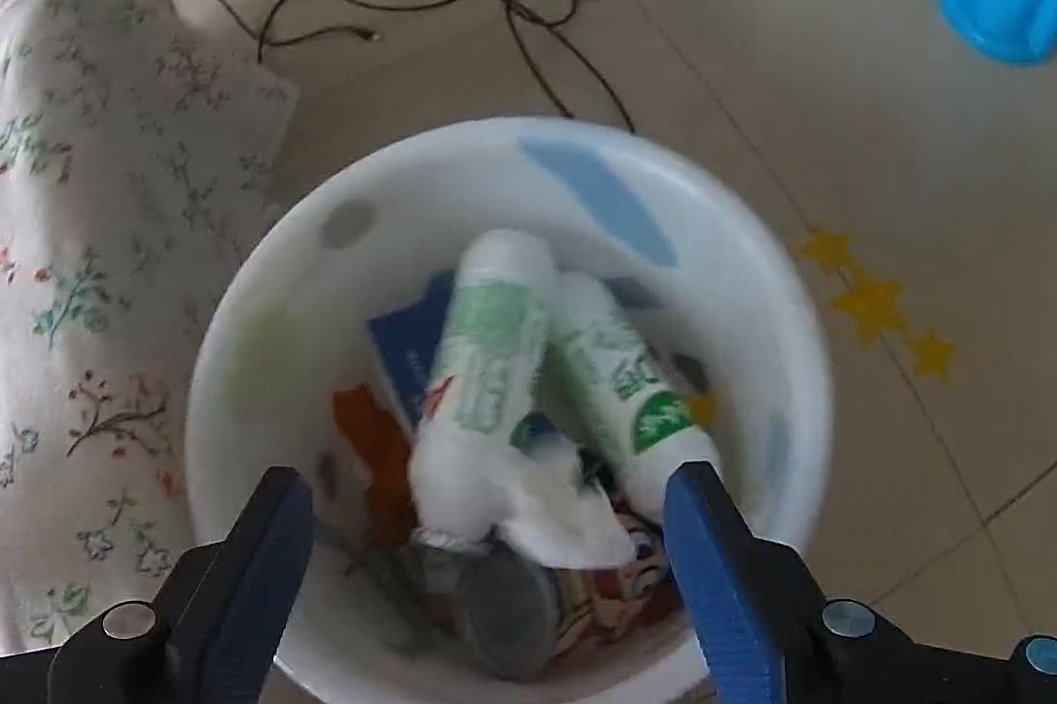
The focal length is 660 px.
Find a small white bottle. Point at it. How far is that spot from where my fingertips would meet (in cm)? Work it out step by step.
Where the fingertips would meet: at (489, 456), depth ≈ 12.9 cm
Small white bottle: at (643, 425), depth ≈ 20.5 cm
Ahead = object depth − fingertip depth = 20.5 − 12.9 = 7.6 cm
Right of the fingertips ≈ 5.1 cm
Down from the fingertips ≈ 1.2 cm
Distance = √(ahead² + right² + down²) = √(7.6² + 5.1² + 1.2²) = 9.2 cm
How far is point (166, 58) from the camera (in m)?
0.306
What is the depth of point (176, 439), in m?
0.174
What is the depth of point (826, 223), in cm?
41.7
